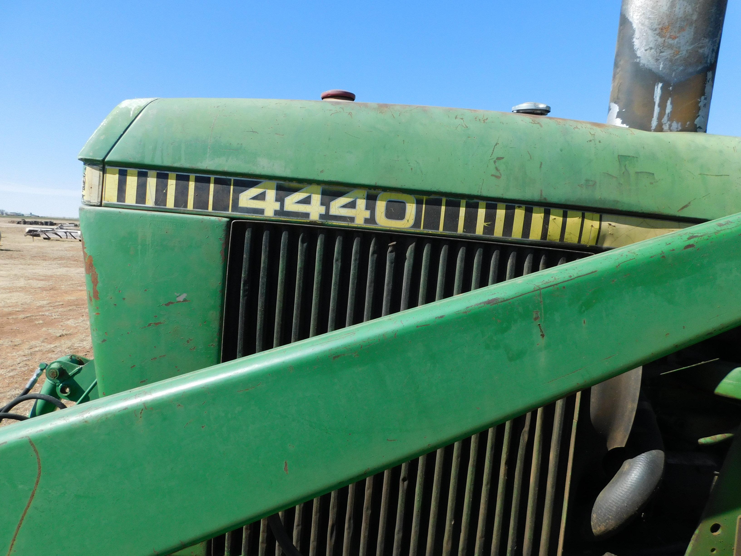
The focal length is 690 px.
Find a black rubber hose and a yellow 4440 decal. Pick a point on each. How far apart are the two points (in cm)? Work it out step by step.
Black rubber hose: pixel (631, 478), depth ≈ 137.0 cm
Yellow 4440 decal: pixel (356, 207), depth ≈ 140.4 cm
Offset in the image plane ≈ 77.0 cm
Depth offset = 140.4 − 137.0 = 3.4 cm
Straight-line distance = √(offset in the image plane² + depth offset²) = √(77.0² + 3.4²) = 77.1 cm
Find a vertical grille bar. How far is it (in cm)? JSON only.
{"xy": [244, 293], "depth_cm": 141.1}
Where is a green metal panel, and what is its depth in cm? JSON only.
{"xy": [153, 293], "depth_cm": 138.8}
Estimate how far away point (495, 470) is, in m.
1.45
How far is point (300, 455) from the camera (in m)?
1.03
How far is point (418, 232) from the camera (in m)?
1.41
